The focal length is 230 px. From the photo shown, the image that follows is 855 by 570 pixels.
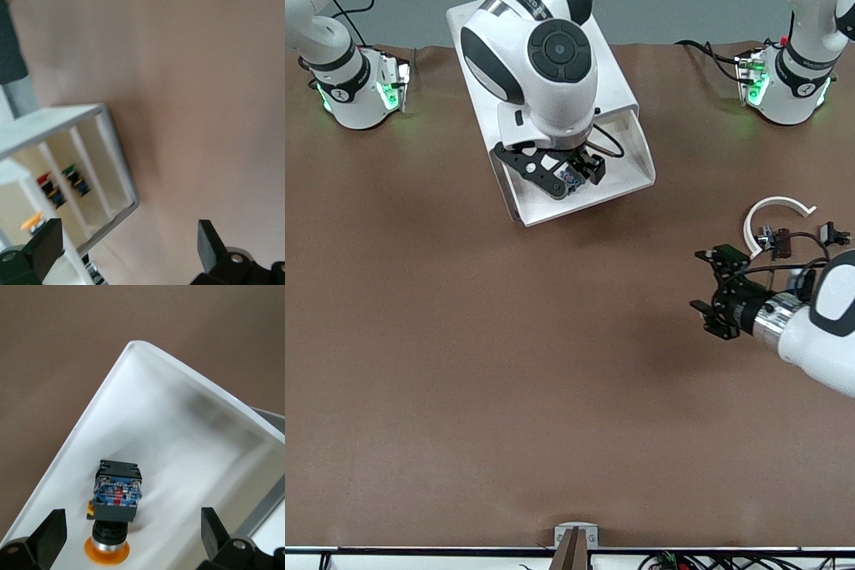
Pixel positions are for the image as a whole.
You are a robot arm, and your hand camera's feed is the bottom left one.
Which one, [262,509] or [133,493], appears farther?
[133,493]

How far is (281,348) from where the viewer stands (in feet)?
1.34

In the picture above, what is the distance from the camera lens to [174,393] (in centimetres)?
18.5

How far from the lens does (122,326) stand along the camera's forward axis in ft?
1.19

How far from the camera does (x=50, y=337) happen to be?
353 mm

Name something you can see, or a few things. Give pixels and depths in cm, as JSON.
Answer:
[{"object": "button", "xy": [112, 522], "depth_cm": 18.4}]

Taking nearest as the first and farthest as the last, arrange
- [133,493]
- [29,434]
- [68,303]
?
[133,493]
[68,303]
[29,434]

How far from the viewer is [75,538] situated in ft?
0.70

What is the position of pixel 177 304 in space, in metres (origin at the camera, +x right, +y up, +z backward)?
(0.056, 0.196, -0.364)

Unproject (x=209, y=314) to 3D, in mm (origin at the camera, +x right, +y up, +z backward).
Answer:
(111, 187, -375)

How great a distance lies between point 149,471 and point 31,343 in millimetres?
283

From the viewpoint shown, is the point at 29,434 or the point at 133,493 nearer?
the point at 133,493

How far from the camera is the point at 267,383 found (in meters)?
0.42

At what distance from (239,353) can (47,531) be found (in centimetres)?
40.1

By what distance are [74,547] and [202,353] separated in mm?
341

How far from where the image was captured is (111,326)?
360 millimetres

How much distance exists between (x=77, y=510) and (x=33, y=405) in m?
0.24

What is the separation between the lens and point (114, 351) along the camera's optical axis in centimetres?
37.1
